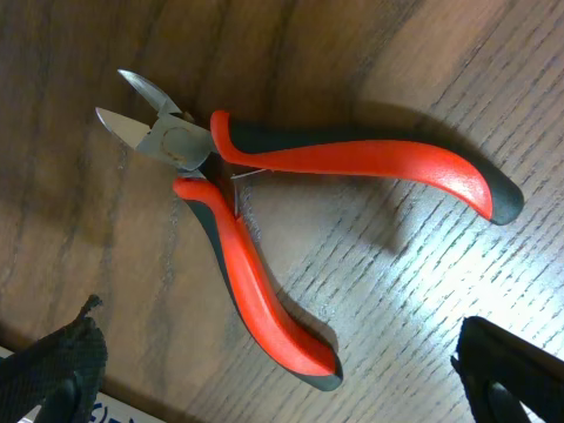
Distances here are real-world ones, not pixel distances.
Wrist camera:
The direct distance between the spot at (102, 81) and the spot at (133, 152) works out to 19 millimeters.
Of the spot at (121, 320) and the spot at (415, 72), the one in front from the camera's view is the spot at (415, 72).
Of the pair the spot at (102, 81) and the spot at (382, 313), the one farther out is the spot at (382, 313).
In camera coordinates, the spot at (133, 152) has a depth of 104 millimeters.
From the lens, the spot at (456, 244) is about 113 millimeters away.
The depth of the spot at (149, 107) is 100 millimeters.
